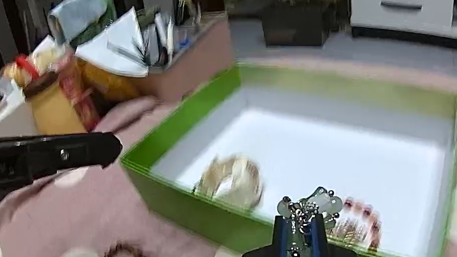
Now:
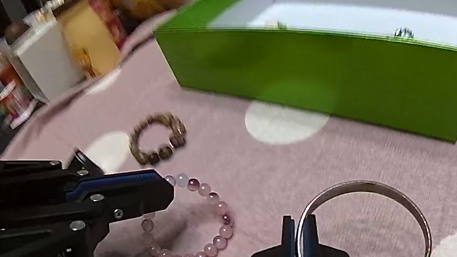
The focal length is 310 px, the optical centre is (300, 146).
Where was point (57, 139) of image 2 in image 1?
[28, 232]
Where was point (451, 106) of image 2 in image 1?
out of view
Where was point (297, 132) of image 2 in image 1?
out of view
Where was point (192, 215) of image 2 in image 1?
out of view
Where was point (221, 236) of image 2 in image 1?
out of view
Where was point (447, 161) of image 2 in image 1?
out of view
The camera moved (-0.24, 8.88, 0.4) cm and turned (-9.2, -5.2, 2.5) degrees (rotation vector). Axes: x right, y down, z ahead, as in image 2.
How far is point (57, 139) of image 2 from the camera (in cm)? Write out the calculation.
Same point in image 1: (28, 232)
Lens distortion: too large to triangulate
Estimated depth ≈ 31.4 cm
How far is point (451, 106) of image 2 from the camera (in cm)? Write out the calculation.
Same point in image 1: out of view, so can't triangulate
Estimated depth ≈ 17.5 cm
